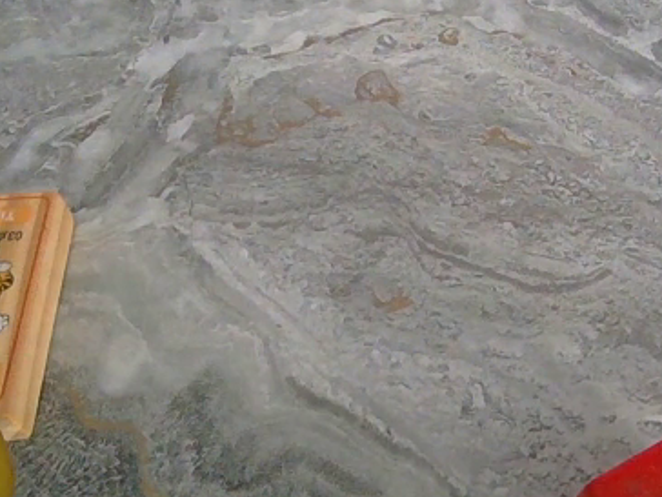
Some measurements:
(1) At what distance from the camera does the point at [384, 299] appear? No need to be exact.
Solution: 7 inches
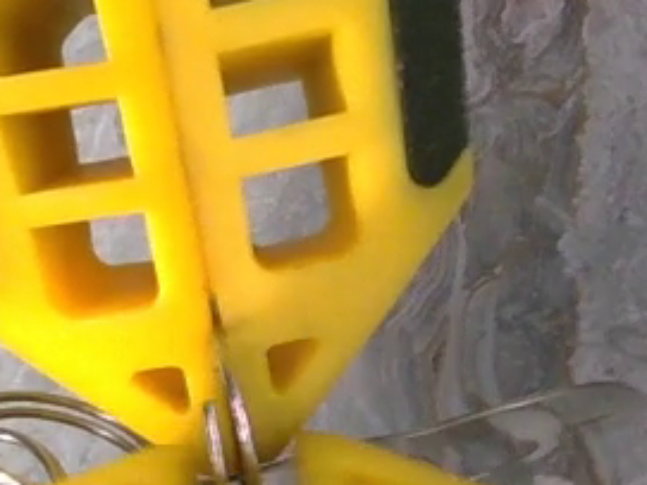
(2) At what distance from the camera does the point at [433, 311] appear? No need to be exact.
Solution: 11 inches
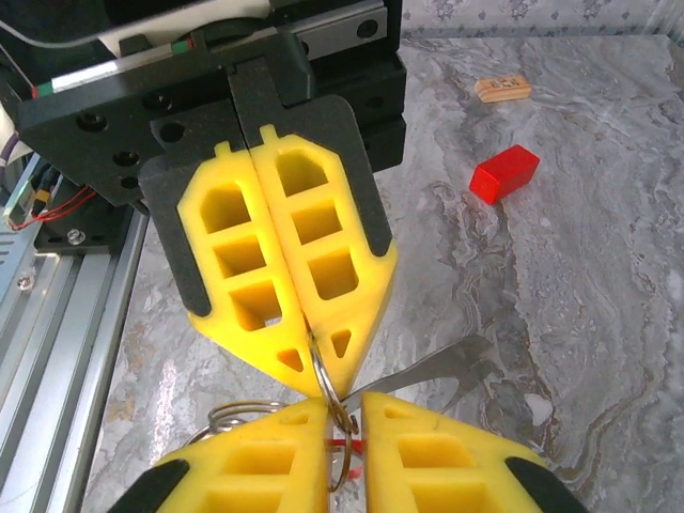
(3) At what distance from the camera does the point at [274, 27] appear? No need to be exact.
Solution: 4 inches
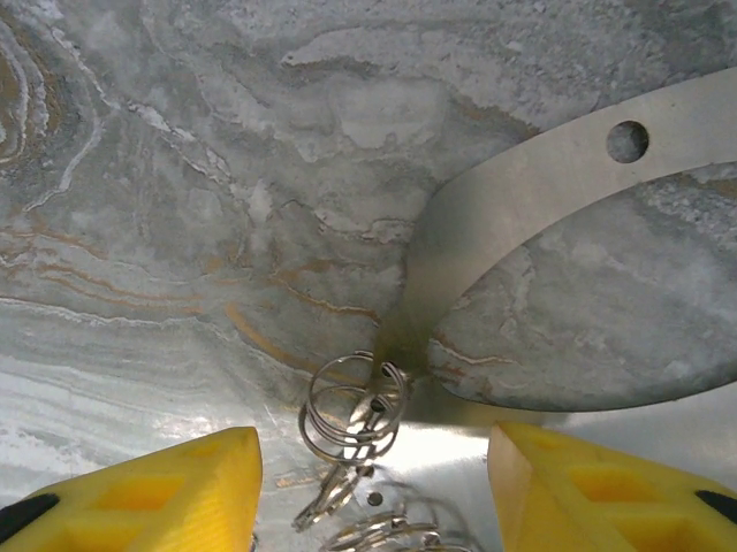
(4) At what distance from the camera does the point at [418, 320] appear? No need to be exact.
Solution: 4 inches
